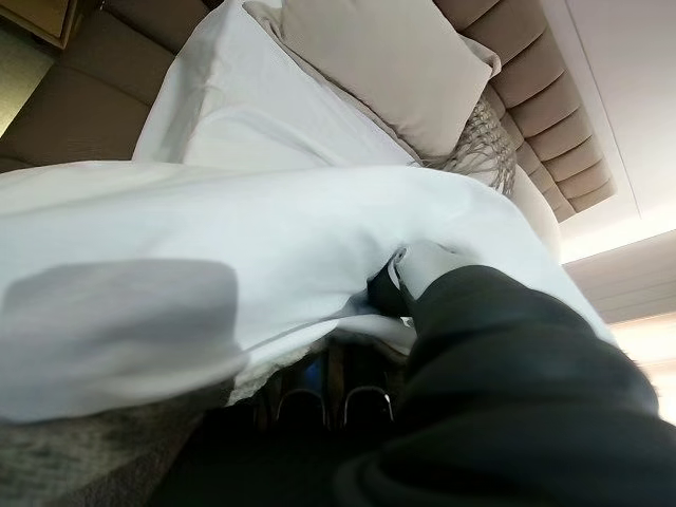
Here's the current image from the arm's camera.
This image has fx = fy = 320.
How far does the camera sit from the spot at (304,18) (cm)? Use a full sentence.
The photo places the spot at (304,18) at a depth of 65.8 cm.
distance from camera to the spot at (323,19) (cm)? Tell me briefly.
The spot at (323,19) sits 66.5 cm from the camera.
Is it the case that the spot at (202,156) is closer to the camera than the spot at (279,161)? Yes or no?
yes
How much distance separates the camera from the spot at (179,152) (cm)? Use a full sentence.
The camera sees the spot at (179,152) at a depth of 43.1 cm.
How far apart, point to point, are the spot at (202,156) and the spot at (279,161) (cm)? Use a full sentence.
In the real scene, the spot at (202,156) and the spot at (279,161) are separated by 11.9 cm, point to point.
